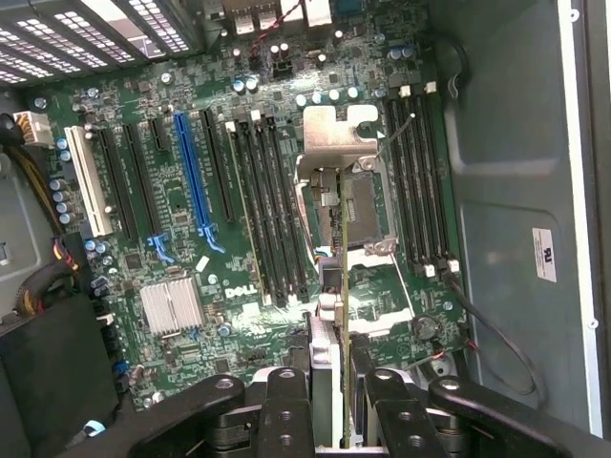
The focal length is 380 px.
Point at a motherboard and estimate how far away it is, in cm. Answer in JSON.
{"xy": [179, 157], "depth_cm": 30.1}
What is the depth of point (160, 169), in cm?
30.2
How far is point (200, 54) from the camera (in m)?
0.290
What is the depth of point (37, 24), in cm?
20.3
